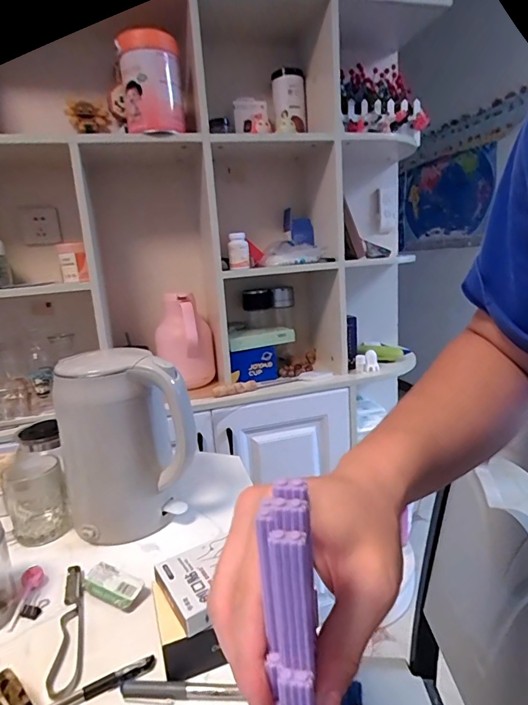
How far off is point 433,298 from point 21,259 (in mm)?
2029

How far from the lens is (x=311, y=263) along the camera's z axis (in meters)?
1.061

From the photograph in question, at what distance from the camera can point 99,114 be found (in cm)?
101.5

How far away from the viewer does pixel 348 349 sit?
44.72 inches

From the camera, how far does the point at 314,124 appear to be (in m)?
1.064

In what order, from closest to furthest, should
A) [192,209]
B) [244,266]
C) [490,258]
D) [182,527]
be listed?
[490,258] < [182,527] < [244,266] < [192,209]

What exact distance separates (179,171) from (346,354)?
2.144 feet

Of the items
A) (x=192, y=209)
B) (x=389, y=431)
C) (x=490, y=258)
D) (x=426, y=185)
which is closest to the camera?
(x=389, y=431)

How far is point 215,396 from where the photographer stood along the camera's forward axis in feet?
3.305

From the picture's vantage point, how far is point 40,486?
23.12 inches

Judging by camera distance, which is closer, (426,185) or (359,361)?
(359,361)

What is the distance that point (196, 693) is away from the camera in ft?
1.191

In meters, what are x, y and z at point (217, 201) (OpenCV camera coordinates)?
(-0.114, -0.369, 1.035)

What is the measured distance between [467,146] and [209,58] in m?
1.919

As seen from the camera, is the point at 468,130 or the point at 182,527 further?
the point at 468,130

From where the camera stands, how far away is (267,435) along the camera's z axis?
1045mm

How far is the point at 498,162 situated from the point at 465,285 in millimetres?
2172

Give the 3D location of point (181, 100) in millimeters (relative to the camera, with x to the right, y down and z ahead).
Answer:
(-178, -543, 911)

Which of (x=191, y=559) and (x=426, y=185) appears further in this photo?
(x=426, y=185)

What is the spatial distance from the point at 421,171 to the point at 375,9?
1649 millimetres

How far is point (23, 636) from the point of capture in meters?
0.439

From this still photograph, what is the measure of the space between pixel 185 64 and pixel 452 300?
6.290ft

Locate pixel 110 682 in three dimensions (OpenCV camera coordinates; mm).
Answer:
(-138, 295, 378)
